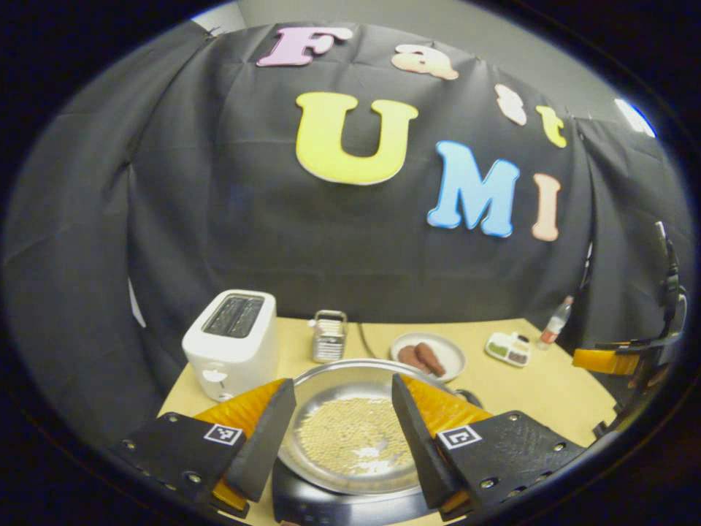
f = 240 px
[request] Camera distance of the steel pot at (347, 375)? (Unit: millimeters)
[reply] 363 mm, roughly.
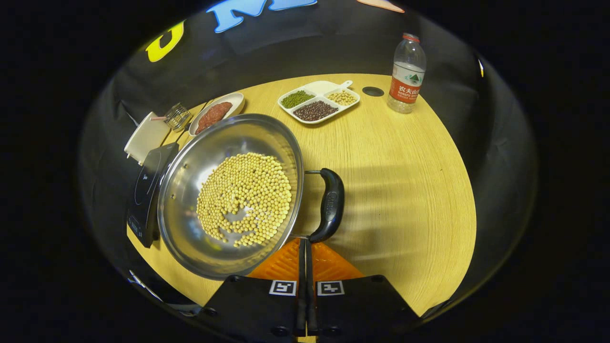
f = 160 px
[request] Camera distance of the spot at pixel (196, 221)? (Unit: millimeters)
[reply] 206 mm, roughly.
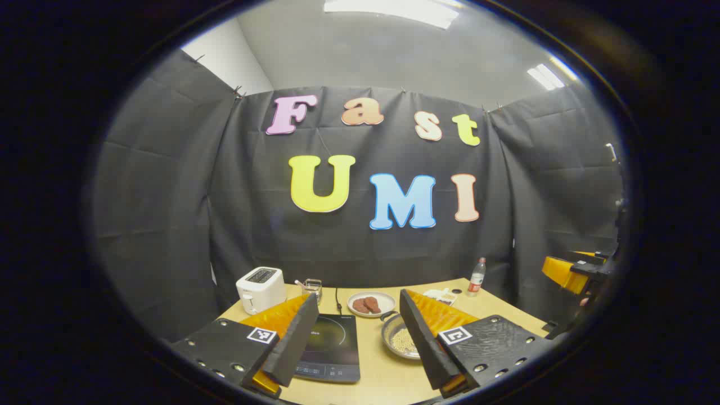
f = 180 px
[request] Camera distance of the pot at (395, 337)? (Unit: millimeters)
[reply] 446 mm, roughly.
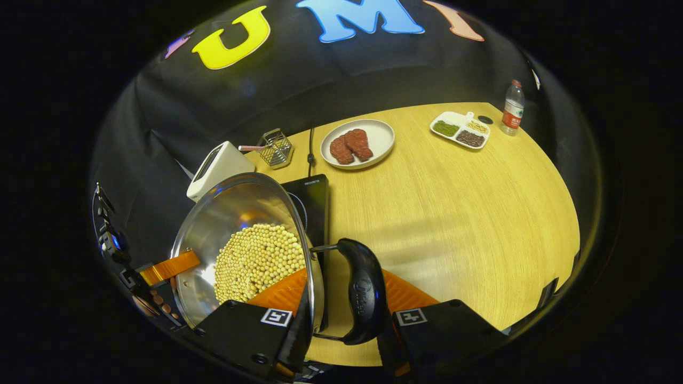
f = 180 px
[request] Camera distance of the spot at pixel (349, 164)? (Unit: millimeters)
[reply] 422 mm, roughly.
